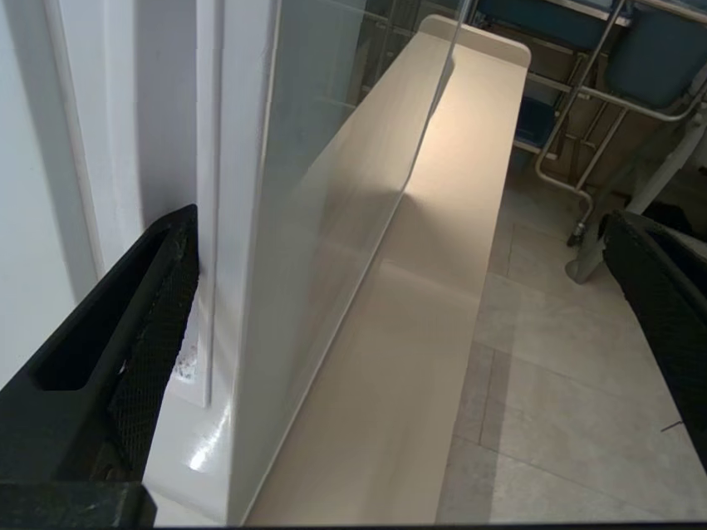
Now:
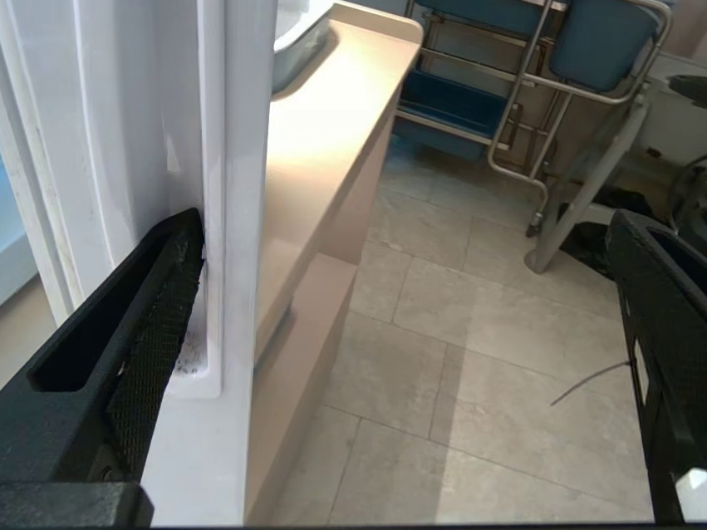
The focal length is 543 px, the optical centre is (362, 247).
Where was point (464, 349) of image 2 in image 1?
[511, 356]
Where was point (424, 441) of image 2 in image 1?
[475, 445]
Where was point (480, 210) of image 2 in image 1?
[522, 217]
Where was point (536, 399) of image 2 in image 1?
[580, 409]
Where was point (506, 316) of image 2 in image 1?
[549, 324]
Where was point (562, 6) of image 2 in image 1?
[627, 22]
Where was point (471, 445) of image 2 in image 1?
[520, 452]
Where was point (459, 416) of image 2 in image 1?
[507, 422]
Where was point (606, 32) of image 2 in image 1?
[668, 50]
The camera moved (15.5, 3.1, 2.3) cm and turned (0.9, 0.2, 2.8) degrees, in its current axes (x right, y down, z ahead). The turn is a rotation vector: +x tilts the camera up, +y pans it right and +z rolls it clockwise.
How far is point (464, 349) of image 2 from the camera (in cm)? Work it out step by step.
Same point in image 1: (511, 356)
Lens distortion: small
Corrected for the turn = (511, 356) rotated by (-0.9, -0.2, -2.8) degrees = (515, 357)
Shift in x = 515 - 464 = 51 px
Pixels from centre = 515 - 362 = 153 px
Depth = (focal length * move right - pixels from centre * move ahead) / shift = (543 * 15.5 - 153 * 2.3) / 51 = (8416.5 - 351.9) / 51 = 8064.6 / 51 = 158.1 cm
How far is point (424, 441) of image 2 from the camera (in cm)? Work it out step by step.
Same point in image 1: (475, 445)
Lens distortion: small
Corrected for the turn = (475, 445) rotated by (-0.9, -0.2, -2.8) degrees = (483, 449)
Shift in x = 483 - 424 = 59 px
Pixels from centre = 483 - 362 = 121 px
Depth = (focal length * move right - pixels from centre * move ahead) / shift = (543 * 15.5 - 121 * 2.3) / 59 = (8416.5 - 278.3) / 59 = 8138.2 / 59 = 137.9 cm
